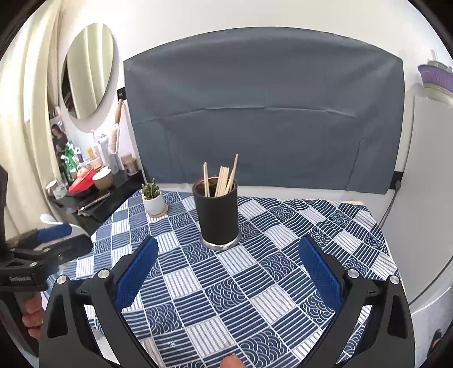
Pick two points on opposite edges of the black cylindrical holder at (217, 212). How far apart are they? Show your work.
True span ≈ 19.3 cm
Opposite edges: (212, 177), (224, 249)
Span in pixels = sqrt((224 - 212)^2 + (249 - 177)^2) = 73 px
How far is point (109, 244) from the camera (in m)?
0.46
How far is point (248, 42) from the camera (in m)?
0.42
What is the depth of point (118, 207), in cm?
64.4
